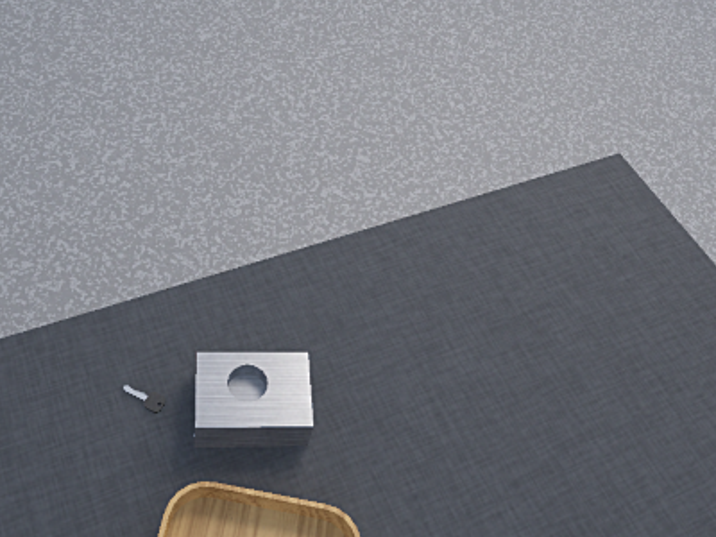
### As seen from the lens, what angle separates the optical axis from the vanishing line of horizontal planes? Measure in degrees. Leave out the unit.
54

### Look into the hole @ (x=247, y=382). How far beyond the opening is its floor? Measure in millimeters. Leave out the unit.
19

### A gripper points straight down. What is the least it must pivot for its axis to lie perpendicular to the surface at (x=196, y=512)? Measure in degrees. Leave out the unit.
1

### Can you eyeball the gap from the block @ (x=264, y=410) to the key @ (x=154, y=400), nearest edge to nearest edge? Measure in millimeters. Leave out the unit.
29

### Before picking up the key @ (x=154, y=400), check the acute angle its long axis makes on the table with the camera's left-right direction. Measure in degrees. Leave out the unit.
23

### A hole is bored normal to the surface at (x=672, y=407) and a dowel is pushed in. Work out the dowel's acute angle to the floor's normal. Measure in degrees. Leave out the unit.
0

